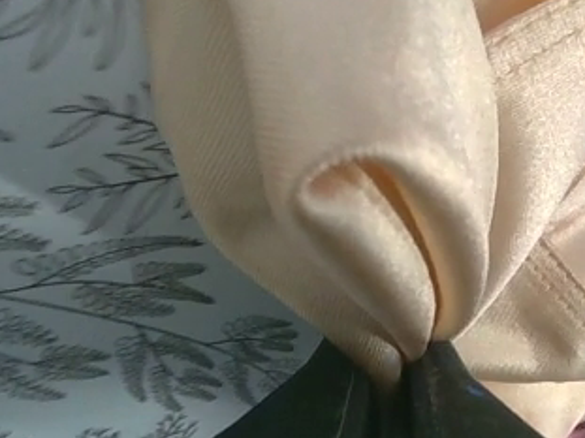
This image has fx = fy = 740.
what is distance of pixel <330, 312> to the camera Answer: Approximately 0.116 metres
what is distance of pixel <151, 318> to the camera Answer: Approximately 0.132 metres
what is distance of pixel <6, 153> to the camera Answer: Approximately 0.103 metres
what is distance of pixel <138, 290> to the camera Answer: Approximately 0.127 metres
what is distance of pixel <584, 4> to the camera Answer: Approximately 0.124 metres
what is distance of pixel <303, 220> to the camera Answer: Approximately 0.096 metres
